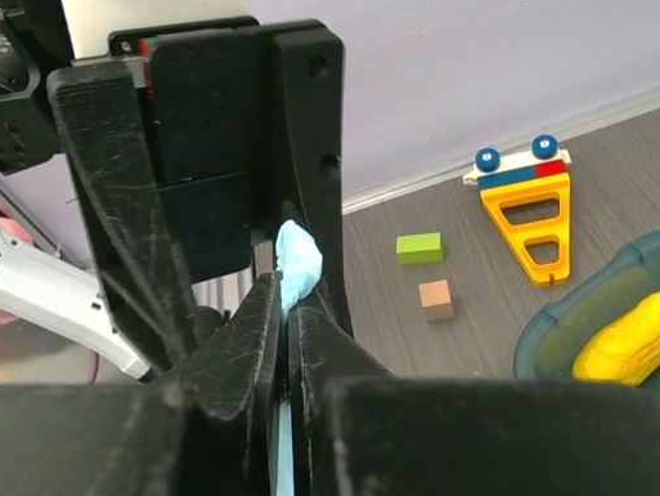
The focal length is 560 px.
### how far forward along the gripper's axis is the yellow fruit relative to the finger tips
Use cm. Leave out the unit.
13.9

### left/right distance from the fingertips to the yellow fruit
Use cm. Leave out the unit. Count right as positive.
+29.4

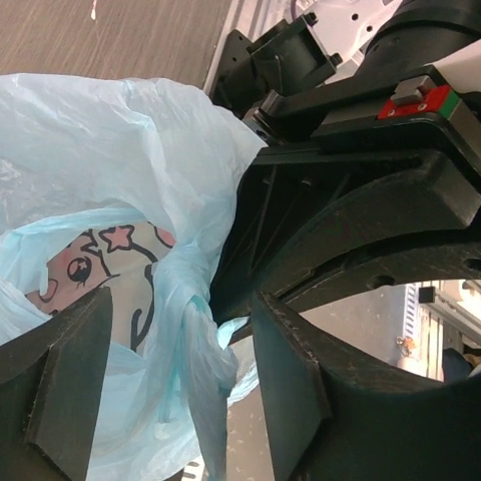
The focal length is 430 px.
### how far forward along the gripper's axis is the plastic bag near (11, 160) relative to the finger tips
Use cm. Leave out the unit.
8.3

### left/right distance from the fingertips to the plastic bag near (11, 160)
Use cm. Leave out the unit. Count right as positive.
-8.2

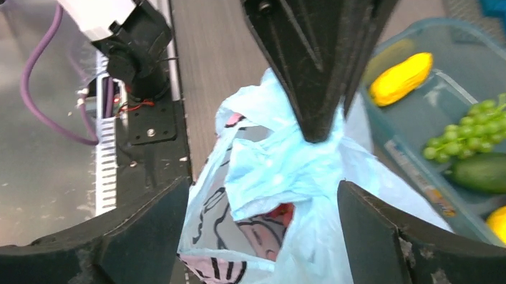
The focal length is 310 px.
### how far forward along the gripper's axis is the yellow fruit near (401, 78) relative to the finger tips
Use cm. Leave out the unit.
30.4

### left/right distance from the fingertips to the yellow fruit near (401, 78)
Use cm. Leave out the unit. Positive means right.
+21.1

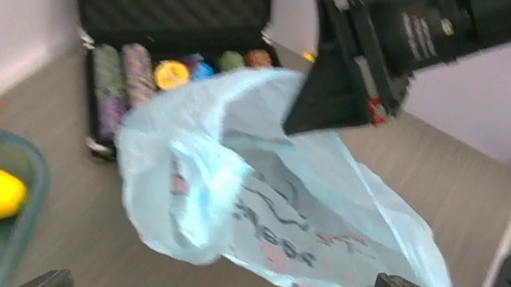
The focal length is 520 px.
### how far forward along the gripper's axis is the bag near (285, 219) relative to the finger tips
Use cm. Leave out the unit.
20.4

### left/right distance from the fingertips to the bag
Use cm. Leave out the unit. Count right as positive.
+5.1

